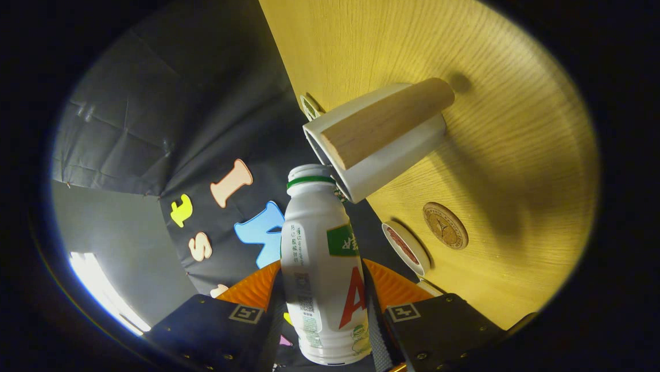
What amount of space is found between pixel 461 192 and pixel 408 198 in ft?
0.448

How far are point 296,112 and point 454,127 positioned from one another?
0.862 m

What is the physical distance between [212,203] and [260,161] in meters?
0.378

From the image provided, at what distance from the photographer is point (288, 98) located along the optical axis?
0.800 metres

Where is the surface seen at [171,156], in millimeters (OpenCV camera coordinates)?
(-889, -191, 769)

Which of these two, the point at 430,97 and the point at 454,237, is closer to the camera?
the point at 430,97

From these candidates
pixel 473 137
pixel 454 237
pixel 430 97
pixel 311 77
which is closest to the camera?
pixel 430 97

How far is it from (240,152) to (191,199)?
1.494 ft

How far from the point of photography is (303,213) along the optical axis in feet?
0.369

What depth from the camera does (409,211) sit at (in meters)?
0.314

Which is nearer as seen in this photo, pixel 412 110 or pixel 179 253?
pixel 412 110

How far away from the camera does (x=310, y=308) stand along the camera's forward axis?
89mm

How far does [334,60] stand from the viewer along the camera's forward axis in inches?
7.74

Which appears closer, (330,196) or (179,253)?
(330,196)

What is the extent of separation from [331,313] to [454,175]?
6.51 inches

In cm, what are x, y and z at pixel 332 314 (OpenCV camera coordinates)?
(0.2, 8.7, 8.6)

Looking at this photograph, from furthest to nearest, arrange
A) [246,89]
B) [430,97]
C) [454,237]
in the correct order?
[246,89] > [454,237] > [430,97]

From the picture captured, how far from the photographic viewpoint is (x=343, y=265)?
3.98 inches

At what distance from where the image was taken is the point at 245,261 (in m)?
0.801

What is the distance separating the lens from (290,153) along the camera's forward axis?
2.772 feet

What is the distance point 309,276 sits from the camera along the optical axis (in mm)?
96

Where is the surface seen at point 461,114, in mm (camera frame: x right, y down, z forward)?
(92, -58, 99)
